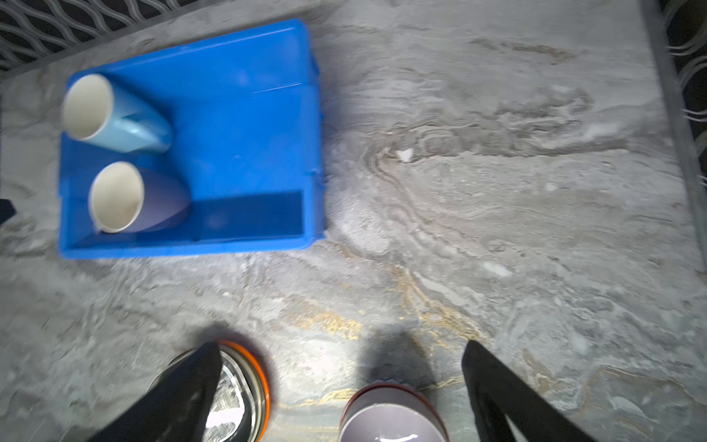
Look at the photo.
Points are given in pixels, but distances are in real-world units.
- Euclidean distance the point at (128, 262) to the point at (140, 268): 2.7 centimetres
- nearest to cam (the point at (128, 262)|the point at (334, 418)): the point at (334, 418)
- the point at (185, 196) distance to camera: 39.1 centimetres
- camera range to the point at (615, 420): 27.1 centimetres
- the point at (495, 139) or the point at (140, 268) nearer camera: the point at (495, 139)
